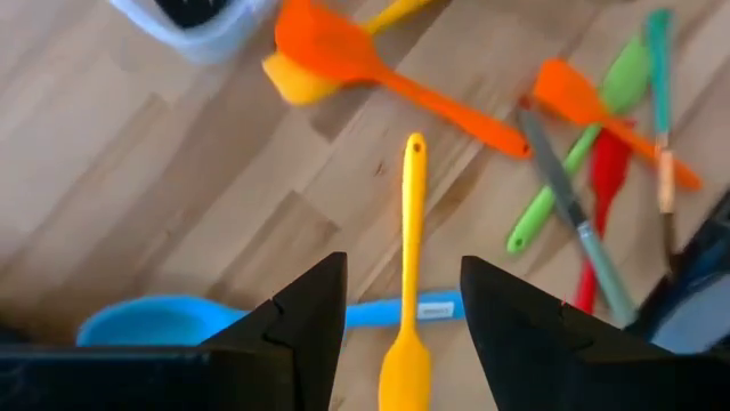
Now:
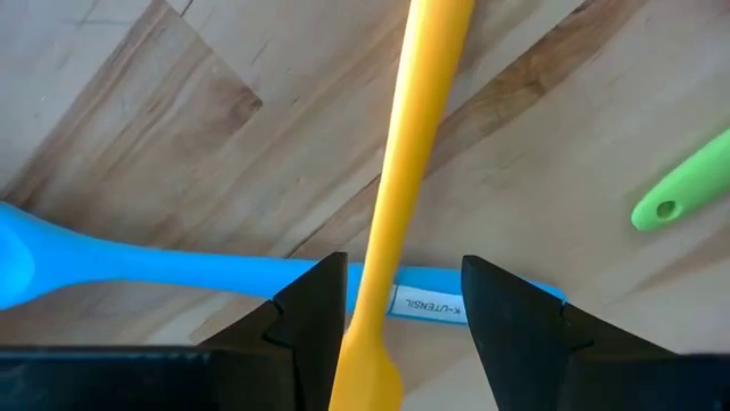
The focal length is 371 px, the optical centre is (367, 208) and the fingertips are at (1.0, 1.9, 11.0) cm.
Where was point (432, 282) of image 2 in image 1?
[433, 298]
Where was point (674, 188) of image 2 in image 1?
[519, 233]
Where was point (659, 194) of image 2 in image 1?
[514, 236]
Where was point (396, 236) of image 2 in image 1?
[414, 273]
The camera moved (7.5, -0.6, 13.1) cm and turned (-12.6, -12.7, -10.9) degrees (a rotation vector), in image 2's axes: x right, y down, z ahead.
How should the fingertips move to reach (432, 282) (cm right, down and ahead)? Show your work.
Same point in image 1: (433, 298)
Lens distortion: small
Corrected for the turn = (433, 298) rotated by (12.6, 12.7, 10.9) degrees = (507, 237)
Disparity in x = 507 - 432 = 75 px
Pixels from centre = 507 - 367 = 140 px
Depth = (focal length * move right - pixels from centre * move ahead) / disparity = (371 * 7.5 - 140 * 13.1) / 75 = (2782.5 - 1834) / 75 = 948.5 / 75 = 12.6 cm
Right of the camera = (x - centre x) * depth / focal length = (432 - 367) * 12.6 / 371 = 2.2 cm
Down from the camera = (y - centre y) * depth / focal length = (282 - 208) * 12.6 / 371 = 2.5 cm
From the fingertips = (right, down, depth) - fingertips = (2.2, 2.5, 12.6) - (1.0, 1.9, 11.0) = (1.2, 0.6, 1.6) cm
Between the fingers? maybe
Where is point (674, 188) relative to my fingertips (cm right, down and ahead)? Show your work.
Same point in image 1: (519, 233)
Lens distortion: too large to triangulate
Depth ≈ 12.4 cm
Right of the camera = (x - centre x) * depth / focal length = (674 - 367) * 12.4 / 371 = 10.3 cm
Down from the camera = (y - centre y) * depth / focal length = (188 - 208) * 12.4 / 371 = -0.7 cm
From the fingertips = (right, down, depth) - fingertips = (10.3, -0.7, 12.4) - (1.0, 1.9, 11.0) = (9.3, -2.6, 1.4) cm
Between the fingers? no
